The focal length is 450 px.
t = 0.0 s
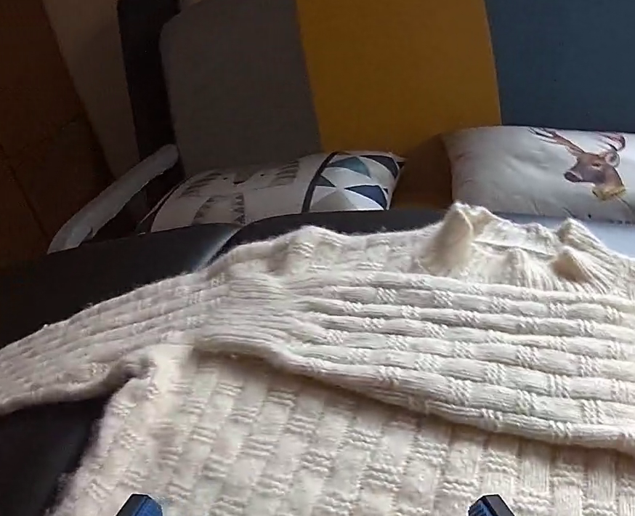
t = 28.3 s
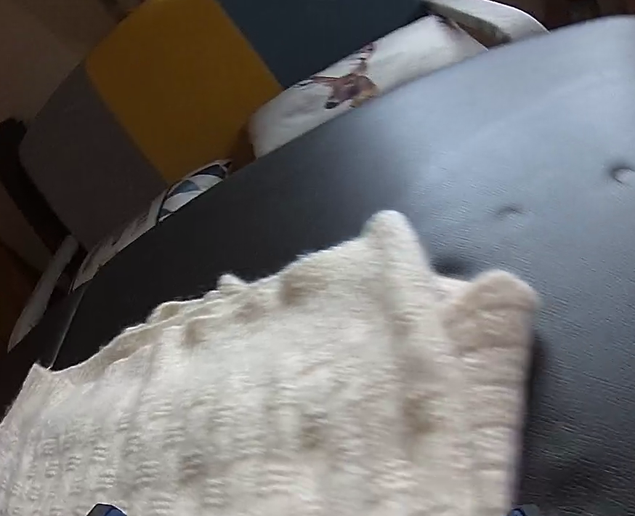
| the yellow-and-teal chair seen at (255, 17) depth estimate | 34.9 inches |
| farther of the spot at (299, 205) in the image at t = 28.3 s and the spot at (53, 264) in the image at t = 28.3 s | the spot at (53, 264) in the image at t = 28.3 s |
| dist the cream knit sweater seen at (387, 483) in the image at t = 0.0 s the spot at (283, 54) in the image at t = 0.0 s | 35.8 inches |
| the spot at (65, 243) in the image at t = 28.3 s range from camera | 47.0 inches |
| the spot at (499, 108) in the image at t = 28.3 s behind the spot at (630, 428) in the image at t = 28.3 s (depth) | 8.3 inches |
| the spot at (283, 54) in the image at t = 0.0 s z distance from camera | 35.3 inches |
